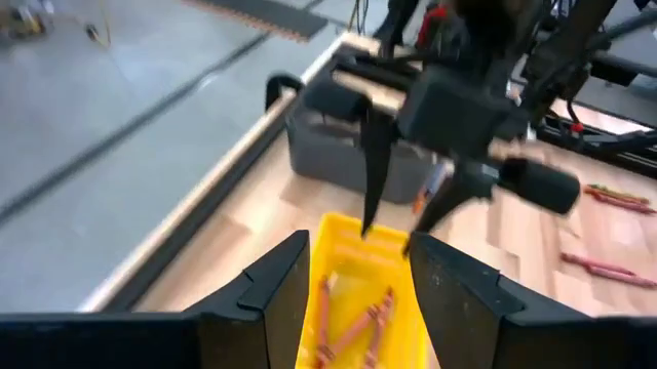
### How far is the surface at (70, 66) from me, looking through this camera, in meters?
1.921 m

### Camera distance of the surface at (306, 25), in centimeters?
265.6 cm

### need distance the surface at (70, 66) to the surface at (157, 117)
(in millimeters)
728 mm

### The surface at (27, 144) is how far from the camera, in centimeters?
149.3 cm

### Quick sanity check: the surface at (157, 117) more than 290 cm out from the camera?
no

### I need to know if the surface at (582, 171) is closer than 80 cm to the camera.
yes

